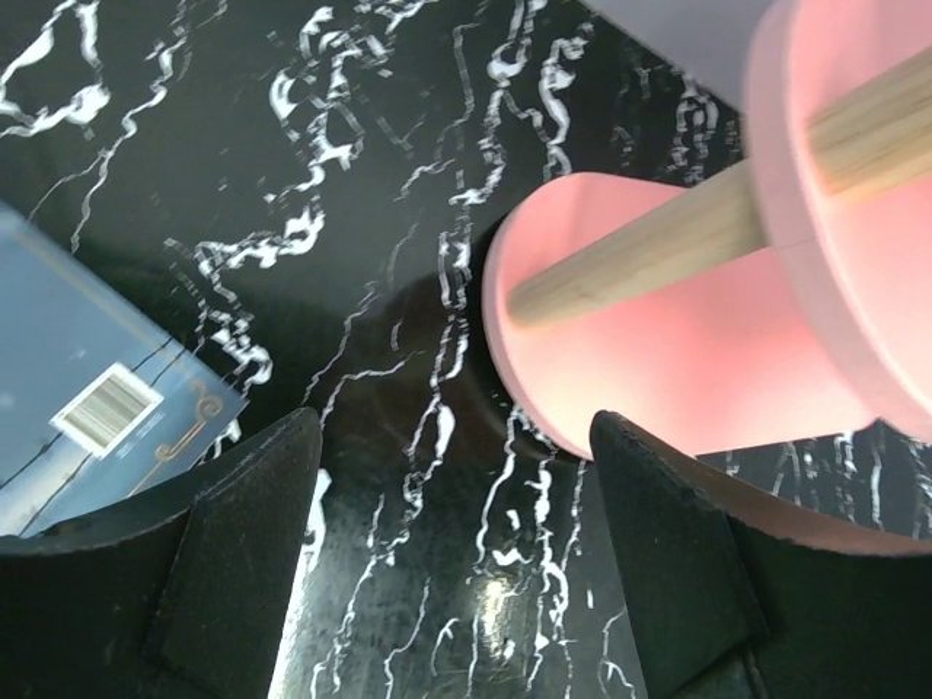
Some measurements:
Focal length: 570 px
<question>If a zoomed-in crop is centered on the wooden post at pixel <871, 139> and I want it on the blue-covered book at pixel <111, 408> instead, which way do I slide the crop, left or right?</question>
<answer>left</answer>
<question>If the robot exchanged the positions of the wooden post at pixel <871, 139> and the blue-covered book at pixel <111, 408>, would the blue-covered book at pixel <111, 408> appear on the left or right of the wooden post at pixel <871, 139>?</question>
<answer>right</answer>
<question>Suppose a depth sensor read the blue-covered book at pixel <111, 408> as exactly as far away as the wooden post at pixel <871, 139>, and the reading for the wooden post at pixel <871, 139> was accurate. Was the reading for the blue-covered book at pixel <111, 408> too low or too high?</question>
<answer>too low</answer>
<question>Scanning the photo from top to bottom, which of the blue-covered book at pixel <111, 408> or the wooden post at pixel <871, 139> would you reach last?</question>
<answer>the blue-covered book</answer>
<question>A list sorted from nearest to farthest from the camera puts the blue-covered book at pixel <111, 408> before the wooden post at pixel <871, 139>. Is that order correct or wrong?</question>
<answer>wrong</answer>
